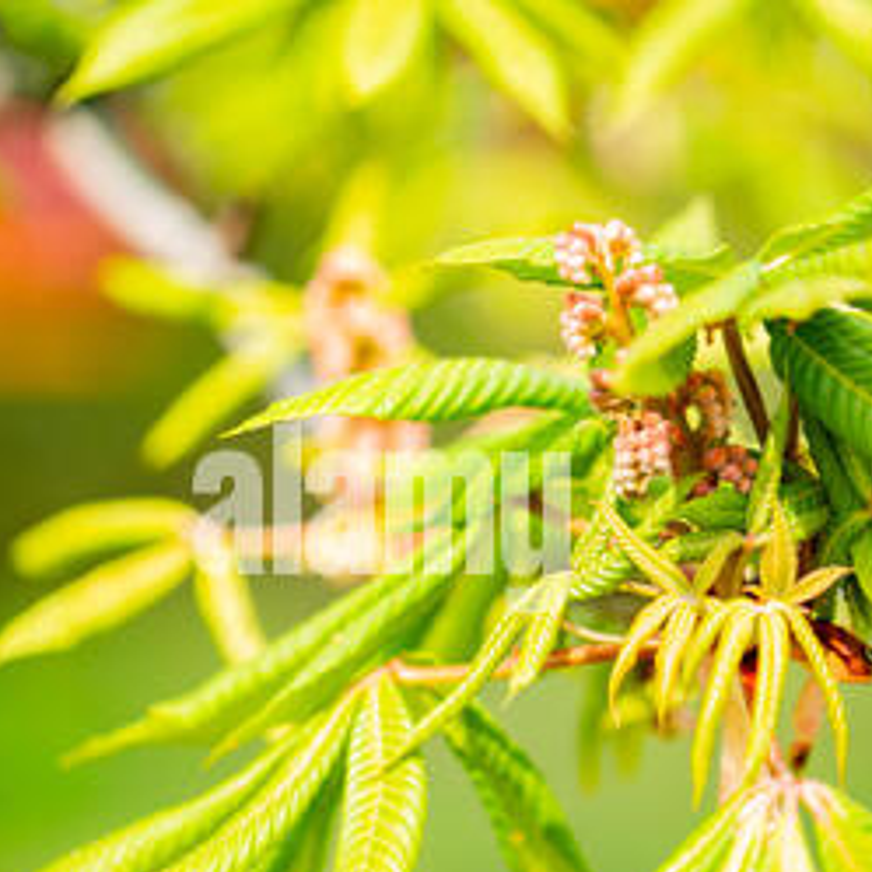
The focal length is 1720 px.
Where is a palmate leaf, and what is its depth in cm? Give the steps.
Location: (264, 670)
Edges: (71, 761), (418, 579)
Apparent size = √((418 - 71)² + (761 - 579)²) = 392 px
True size ≈ 7.9 cm
Depth = focal length · true size / apparent size = 1720 · 7.9 / 392 = 34.7 cm
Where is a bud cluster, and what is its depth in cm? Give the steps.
Location: (614, 285)
Edges: (590, 358), (607, 222)
Apparent size = √((607 - 590)² + (358 - 222)²) = 137 px
True size ≈ 2.3 cm
Depth = focal length · true size / apparent size = 1720 · 2.3 / 137 = 28.9 cm
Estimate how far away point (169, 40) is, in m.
0.410
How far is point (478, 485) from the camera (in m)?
0.339
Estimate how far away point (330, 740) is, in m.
0.326
